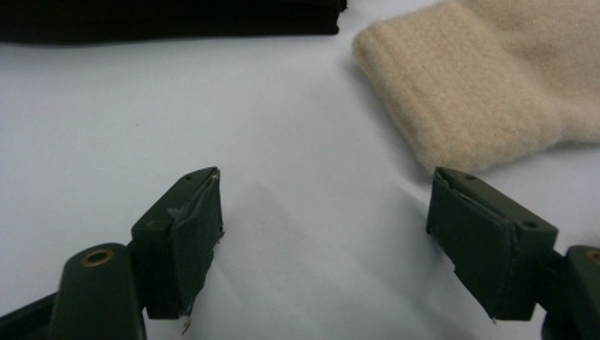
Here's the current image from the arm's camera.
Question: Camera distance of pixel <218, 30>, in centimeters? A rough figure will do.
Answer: That's 16 centimeters.

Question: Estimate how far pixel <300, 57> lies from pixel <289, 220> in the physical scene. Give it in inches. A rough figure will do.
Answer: Looks like 3 inches.

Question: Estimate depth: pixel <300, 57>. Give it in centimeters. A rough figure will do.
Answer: Its depth is about 15 centimeters.

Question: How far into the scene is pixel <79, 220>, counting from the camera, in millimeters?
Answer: Maybe 109 millimeters.

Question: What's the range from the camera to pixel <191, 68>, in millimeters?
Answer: Looks like 145 millimeters.

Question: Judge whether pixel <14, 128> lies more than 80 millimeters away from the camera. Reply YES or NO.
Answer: YES

